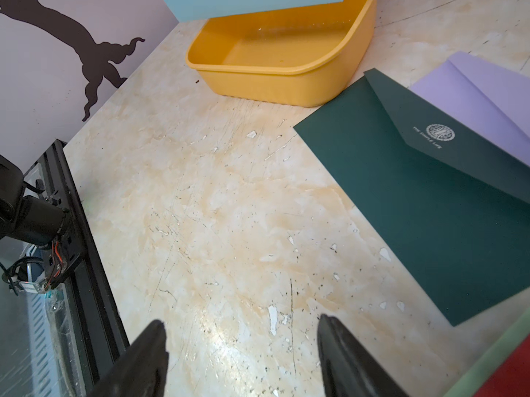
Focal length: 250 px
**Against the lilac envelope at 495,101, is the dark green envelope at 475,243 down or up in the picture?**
down

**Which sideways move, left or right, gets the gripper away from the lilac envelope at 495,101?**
left

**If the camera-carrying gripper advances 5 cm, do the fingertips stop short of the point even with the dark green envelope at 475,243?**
yes

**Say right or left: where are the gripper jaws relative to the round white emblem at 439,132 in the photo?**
left

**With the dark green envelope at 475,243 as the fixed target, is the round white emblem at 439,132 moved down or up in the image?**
down

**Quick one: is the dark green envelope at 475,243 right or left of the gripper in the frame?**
right

